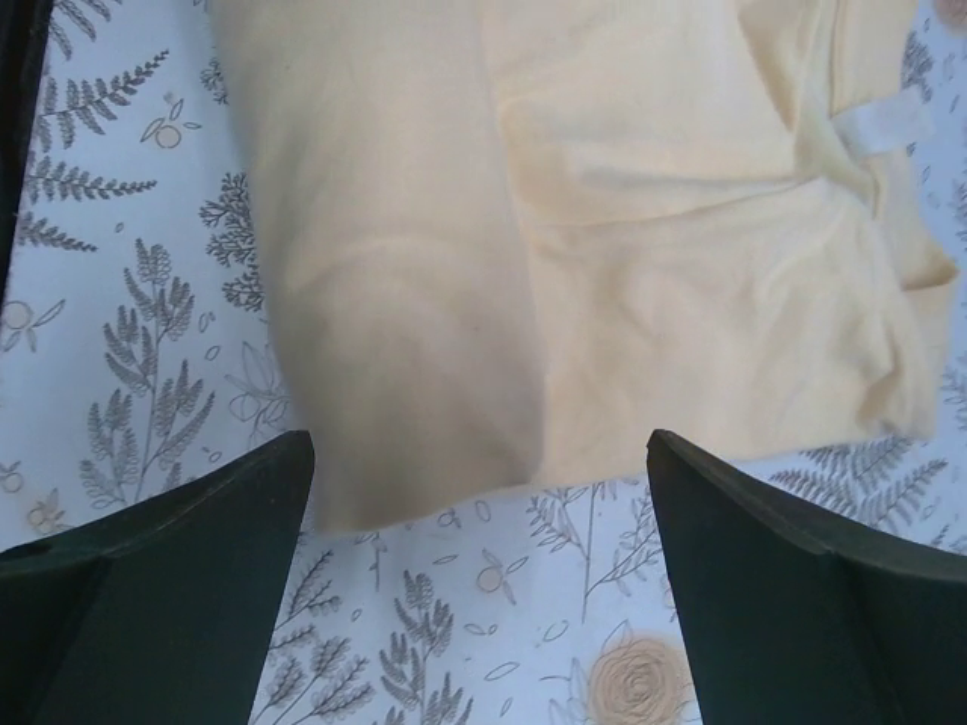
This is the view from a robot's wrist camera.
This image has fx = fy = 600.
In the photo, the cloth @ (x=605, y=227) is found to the right of the gripper.
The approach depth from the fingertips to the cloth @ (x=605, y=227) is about 9 cm.
